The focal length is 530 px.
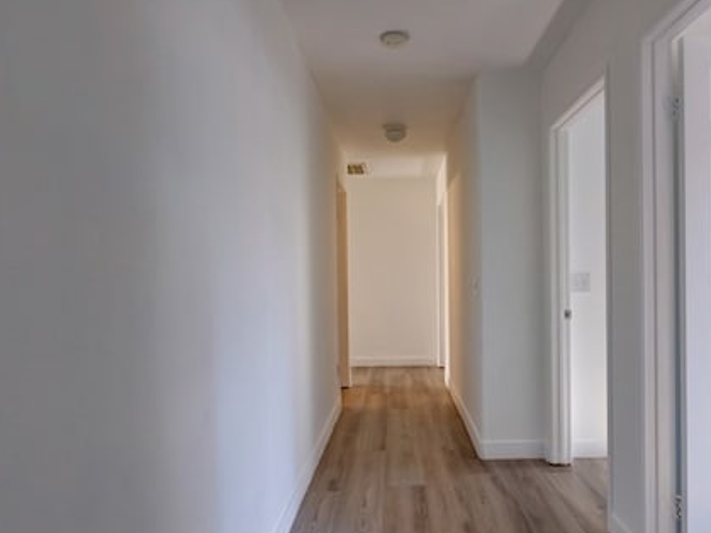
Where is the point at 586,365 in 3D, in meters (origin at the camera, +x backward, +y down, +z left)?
(-3.20, 0.62, -1.45)

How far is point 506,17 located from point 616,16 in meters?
0.59

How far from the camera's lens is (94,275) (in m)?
0.89

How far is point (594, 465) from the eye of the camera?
9.99ft

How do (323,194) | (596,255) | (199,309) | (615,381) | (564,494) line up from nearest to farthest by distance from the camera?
(199,309)
(615,381)
(564,494)
(596,255)
(323,194)

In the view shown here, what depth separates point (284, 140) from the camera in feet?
8.23

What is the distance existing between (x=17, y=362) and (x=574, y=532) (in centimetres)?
232

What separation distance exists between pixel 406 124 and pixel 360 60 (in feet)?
4.57

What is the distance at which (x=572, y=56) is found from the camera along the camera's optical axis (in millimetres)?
2655

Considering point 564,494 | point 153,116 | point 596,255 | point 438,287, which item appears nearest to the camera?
point 153,116

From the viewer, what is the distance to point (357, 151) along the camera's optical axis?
5.32m

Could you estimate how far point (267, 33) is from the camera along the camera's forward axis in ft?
7.19

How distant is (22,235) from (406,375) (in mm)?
5638

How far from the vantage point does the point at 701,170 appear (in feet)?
5.92

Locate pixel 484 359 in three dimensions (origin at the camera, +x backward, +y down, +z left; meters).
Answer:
(-3.27, 0.58, -0.82)

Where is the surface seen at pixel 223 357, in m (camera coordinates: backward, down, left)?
(-1.53, 0.26, 0.37)

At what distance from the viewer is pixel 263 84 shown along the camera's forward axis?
82.7 inches

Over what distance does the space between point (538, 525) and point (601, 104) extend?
7.23ft

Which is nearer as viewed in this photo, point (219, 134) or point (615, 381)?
point (219, 134)

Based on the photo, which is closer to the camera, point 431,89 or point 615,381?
point 615,381

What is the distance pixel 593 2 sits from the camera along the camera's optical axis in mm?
2338

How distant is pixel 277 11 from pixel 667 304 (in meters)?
2.00

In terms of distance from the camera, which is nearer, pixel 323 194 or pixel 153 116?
pixel 153 116
